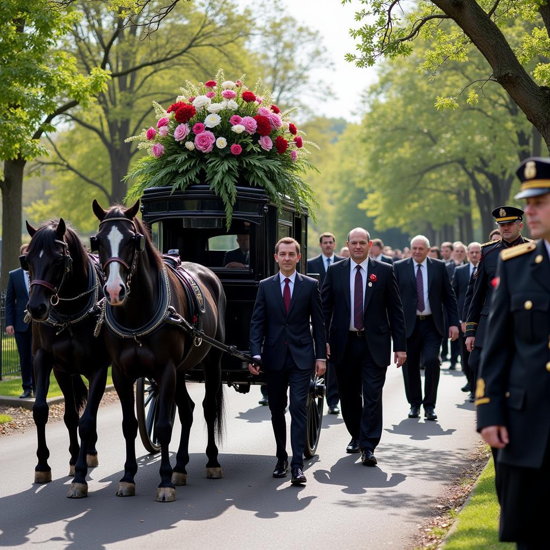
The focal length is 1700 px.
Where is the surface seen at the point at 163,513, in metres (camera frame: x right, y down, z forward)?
(-0.88, 1.89, 13.48)

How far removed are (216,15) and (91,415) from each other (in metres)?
42.7

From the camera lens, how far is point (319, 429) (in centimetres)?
1866

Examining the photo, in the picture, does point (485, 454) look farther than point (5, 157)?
No

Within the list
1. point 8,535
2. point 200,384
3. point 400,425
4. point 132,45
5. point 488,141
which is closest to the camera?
point 8,535

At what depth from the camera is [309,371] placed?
637 inches

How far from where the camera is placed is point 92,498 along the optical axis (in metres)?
14.3

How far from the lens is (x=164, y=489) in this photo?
1416 cm

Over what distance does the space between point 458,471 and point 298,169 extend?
16.1 ft

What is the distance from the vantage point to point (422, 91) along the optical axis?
7375 centimetres

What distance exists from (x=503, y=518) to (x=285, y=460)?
845 cm

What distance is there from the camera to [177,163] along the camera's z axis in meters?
19.2

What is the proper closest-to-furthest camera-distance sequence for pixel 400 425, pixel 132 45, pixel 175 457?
pixel 175 457
pixel 400 425
pixel 132 45

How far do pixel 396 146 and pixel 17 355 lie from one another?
45.8 m

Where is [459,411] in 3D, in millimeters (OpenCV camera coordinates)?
(2650, 1955, 24406)

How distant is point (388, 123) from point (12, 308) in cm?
5331

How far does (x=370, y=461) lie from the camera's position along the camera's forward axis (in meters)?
17.1

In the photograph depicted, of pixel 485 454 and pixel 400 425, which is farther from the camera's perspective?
pixel 400 425

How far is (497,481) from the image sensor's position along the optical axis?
334 inches

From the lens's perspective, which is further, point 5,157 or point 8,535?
point 5,157

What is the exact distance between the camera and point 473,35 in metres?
19.9

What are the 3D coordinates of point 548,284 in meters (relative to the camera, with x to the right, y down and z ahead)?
(1.29, 0.04, 7.99)

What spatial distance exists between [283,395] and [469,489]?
2308mm
